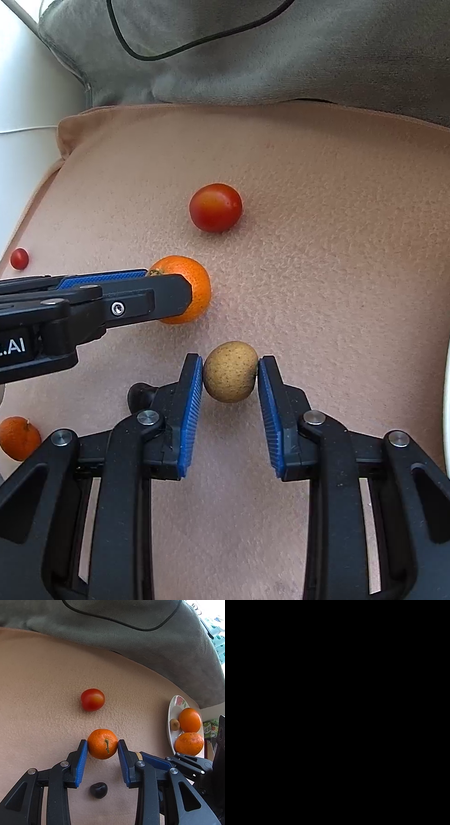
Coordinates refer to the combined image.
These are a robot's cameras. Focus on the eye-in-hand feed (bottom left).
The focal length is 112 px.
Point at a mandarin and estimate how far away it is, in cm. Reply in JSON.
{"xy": [102, 744], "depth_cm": 11.2}
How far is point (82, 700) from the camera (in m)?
0.142
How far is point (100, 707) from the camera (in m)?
0.153
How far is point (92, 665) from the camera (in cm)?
18.1
